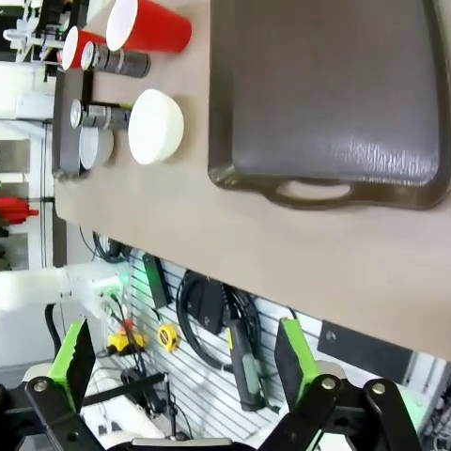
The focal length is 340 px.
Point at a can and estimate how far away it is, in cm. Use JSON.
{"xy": [98, 58], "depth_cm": 50.8}
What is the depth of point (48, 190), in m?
4.285
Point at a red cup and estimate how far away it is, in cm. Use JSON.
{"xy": [140, 23], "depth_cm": 40.7}
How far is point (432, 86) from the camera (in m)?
0.208
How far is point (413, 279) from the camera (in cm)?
24.2
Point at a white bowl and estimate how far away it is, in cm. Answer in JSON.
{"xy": [157, 126], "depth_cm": 48.0}
